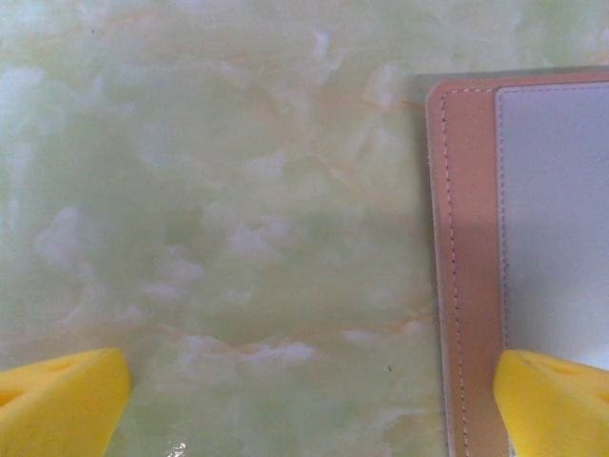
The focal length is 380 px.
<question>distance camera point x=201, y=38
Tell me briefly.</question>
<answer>Roughly 9.9 cm from the viewpoint.</answer>
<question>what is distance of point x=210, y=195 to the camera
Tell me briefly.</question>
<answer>About 9.7 cm from the camera.</answer>
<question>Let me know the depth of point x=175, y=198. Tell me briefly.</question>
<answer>Its depth is about 9.7 cm.</answer>
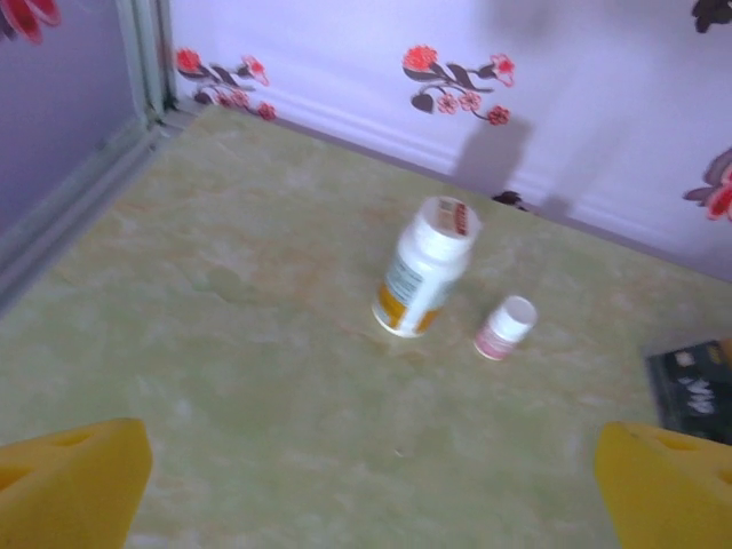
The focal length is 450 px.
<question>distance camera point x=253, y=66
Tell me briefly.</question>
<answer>Roughly 46.0 cm from the viewpoint.</answer>
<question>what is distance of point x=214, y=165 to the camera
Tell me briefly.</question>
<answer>About 41.8 cm from the camera.</answer>
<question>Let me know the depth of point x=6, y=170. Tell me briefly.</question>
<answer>Its depth is about 34.9 cm.</answer>
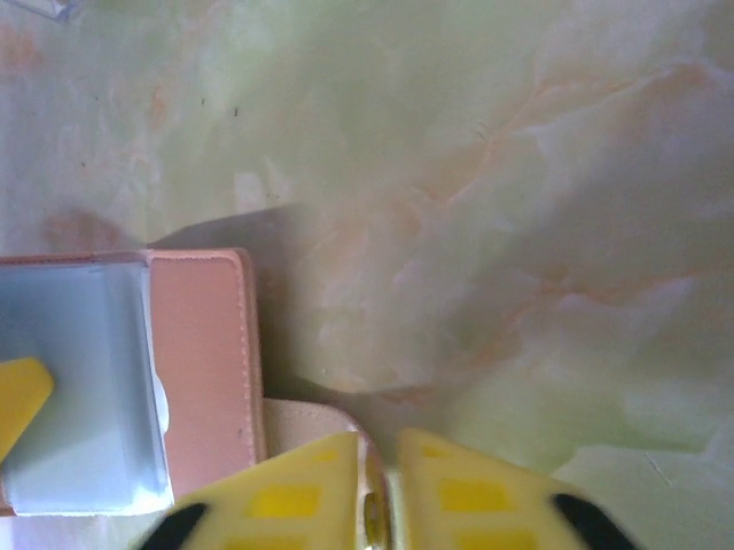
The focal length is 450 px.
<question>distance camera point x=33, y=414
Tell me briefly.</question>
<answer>Roughly 15.6 cm from the viewpoint.</answer>
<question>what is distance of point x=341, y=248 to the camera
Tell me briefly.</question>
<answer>About 11.3 cm from the camera.</answer>
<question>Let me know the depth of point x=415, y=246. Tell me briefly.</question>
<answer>Its depth is about 10.0 cm.</answer>
